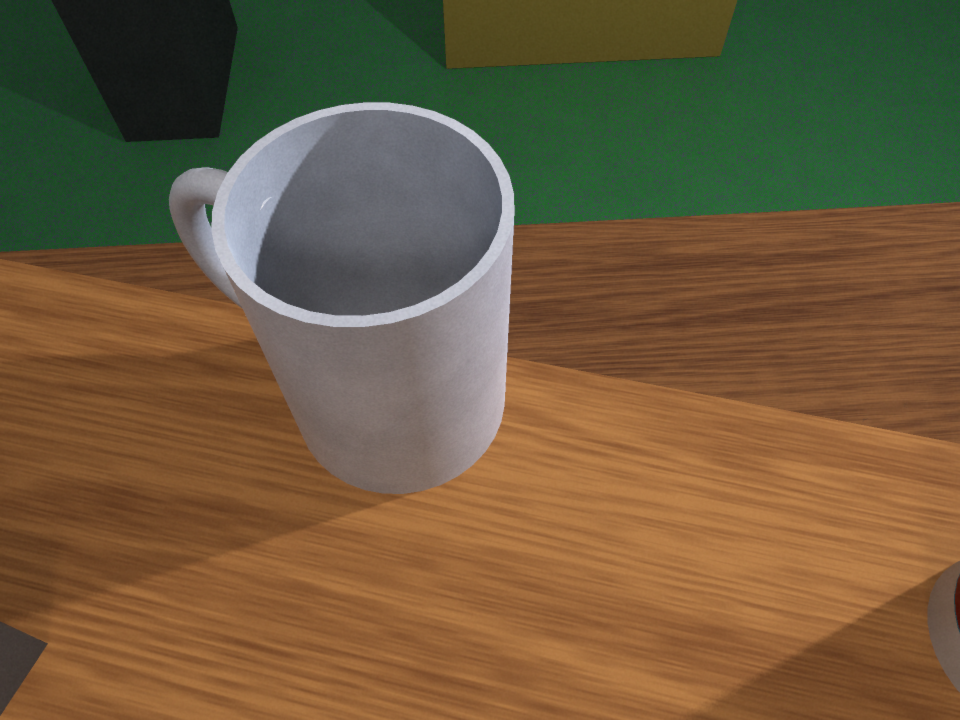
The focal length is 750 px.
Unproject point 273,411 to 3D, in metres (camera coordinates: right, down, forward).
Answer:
(-0.072, 0.018, 0.259)

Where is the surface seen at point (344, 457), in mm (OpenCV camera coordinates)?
(-41, 29, 225)

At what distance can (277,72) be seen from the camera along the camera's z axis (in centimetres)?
155.0

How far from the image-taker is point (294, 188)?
8.18 inches

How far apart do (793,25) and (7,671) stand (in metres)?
1.829

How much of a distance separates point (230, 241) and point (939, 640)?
22.3 centimetres

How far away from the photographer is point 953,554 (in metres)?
0.232

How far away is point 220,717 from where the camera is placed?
0.683 ft

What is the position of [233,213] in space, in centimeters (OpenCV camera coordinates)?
(-6.1, -3.6, 18.5)

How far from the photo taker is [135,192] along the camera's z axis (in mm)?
1372

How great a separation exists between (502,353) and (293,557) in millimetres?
92

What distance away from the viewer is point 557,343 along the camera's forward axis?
0.274 metres

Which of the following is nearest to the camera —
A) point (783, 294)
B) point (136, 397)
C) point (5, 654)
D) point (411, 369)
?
point (411, 369)

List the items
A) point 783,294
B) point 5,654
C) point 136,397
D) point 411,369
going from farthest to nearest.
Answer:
point 783,294 → point 136,397 → point 5,654 → point 411,369

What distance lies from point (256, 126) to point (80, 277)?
1.281m

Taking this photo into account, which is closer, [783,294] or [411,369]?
[411,369]

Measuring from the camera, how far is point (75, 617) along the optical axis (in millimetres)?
223

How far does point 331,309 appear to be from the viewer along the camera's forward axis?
0.845 ft

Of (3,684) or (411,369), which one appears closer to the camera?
(411,369)

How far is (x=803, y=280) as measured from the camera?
0.946 ft

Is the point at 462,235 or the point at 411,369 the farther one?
the point at 462,235

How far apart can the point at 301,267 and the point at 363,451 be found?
0.061 metres

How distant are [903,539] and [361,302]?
0.635 ft
